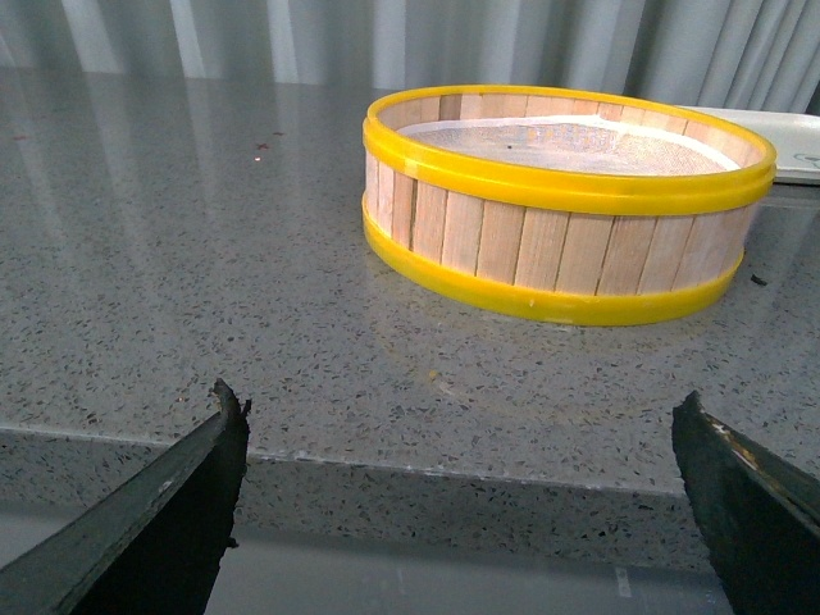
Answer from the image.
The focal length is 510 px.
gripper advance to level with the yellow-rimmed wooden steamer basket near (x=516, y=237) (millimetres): 126
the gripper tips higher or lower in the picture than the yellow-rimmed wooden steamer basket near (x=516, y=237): lower
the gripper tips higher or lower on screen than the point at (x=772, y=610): higher
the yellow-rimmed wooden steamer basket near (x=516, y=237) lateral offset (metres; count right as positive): 0.037
